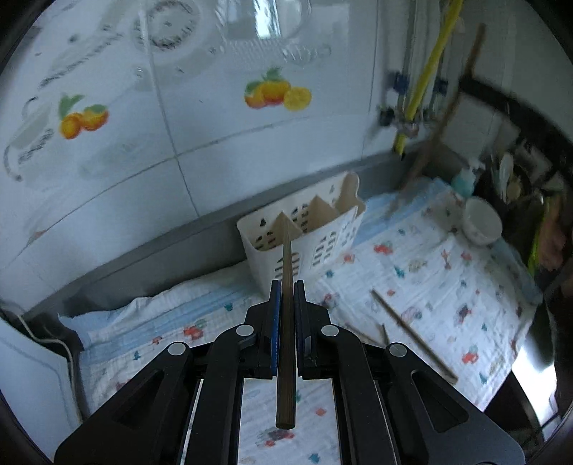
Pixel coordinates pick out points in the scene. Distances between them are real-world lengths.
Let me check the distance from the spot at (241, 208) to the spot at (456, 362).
0.442 m

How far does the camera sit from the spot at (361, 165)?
0.402 m

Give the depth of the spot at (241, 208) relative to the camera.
0.326 m

